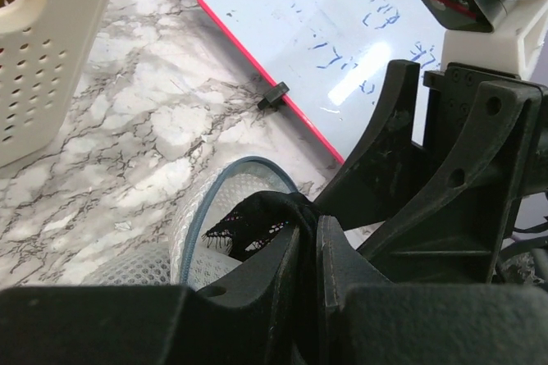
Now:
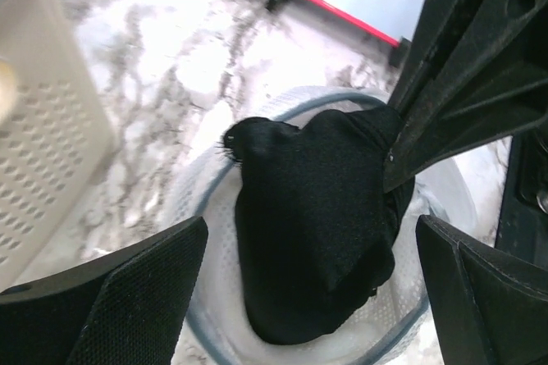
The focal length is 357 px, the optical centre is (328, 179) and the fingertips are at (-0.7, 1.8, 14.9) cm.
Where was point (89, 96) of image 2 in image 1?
[69, 84]
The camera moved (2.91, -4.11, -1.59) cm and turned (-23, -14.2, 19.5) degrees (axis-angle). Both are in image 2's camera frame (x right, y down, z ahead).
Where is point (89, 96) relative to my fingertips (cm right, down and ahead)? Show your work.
In image 1: (69, 84)
Lens distortion: small
With the camera's turn undone = (69, 84) rotated by (23, 14.2, -19.5) degrees = (120, 21)
Shift in y = 21 − 96 = -75 px
Pixels from centre = 21 − 179 = -158 px
Depth = (focal length × move down − pixels from centre × move ahead) / shift = (357 × (-4.11) − (-158) × (-1.59)) / (-75) = (-1467.27 − 251.22) / (-75) = -1718.49 / (-75) = 22.9 cm
Right of the camera ≈ -15.6 cm
Down from the camera ≈ -5.4 cm
Offset = (right, down, depth) − fingertips = (-15.6, -5.4, 22.9) − (-0.7, 1.8, 14.9) = (-14.9, -7.2, 8.0) cm
Between the fingers? no
